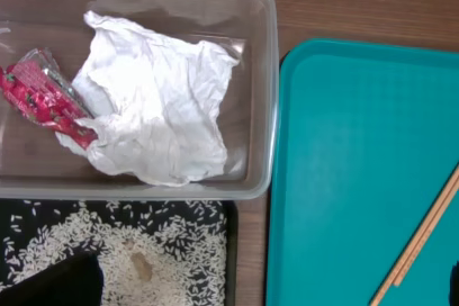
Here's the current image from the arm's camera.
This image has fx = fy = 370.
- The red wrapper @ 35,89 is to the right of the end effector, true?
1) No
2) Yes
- 1) No
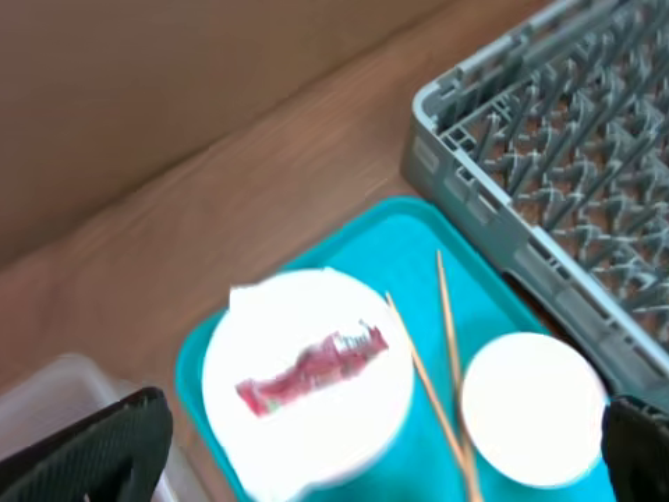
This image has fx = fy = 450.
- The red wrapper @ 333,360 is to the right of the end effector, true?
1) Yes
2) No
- 2) No
